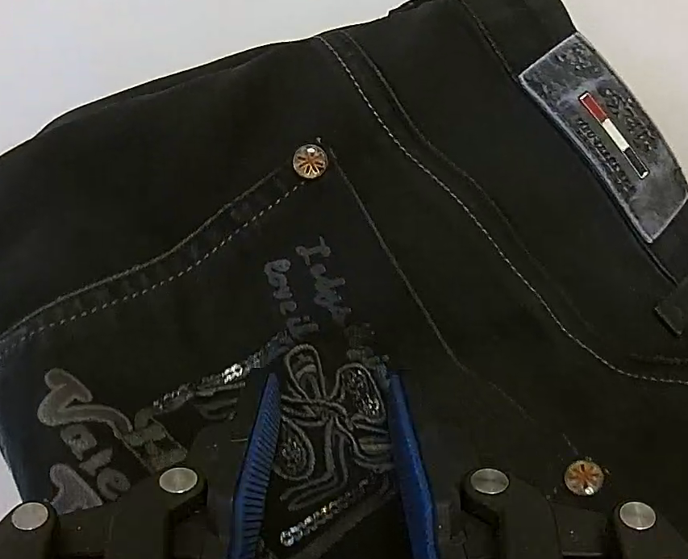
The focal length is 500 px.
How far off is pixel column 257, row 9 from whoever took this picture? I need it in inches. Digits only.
11.8

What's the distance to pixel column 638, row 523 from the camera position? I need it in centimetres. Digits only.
6.7

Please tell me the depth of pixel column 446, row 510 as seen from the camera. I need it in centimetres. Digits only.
7.8

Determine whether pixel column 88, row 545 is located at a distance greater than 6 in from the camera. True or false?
False

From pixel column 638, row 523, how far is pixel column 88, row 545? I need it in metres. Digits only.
0.093

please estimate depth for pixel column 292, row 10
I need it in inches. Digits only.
11.8

